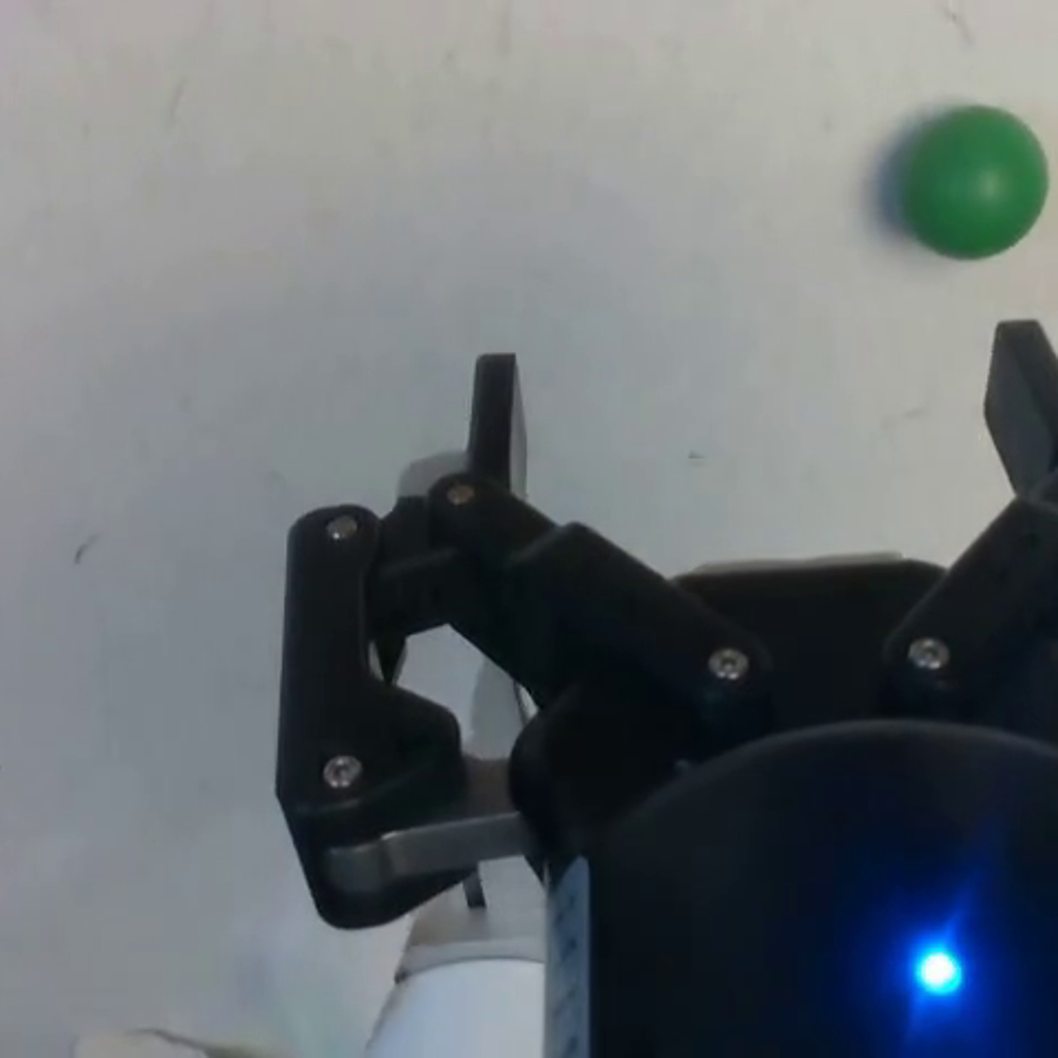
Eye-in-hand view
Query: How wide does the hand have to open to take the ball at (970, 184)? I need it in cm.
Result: 4
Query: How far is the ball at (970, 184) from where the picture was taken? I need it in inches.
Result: 15
